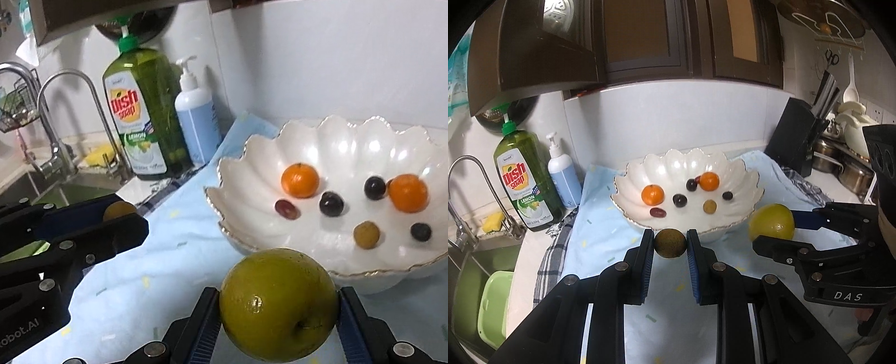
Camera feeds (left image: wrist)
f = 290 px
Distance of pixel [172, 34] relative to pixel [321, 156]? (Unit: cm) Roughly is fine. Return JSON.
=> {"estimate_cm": 33}
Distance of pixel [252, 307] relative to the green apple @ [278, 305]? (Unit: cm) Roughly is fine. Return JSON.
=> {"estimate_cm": 1}
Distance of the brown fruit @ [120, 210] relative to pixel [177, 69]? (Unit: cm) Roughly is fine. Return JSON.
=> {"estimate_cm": 37}
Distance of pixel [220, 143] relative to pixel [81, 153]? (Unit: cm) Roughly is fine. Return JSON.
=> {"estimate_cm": 53}
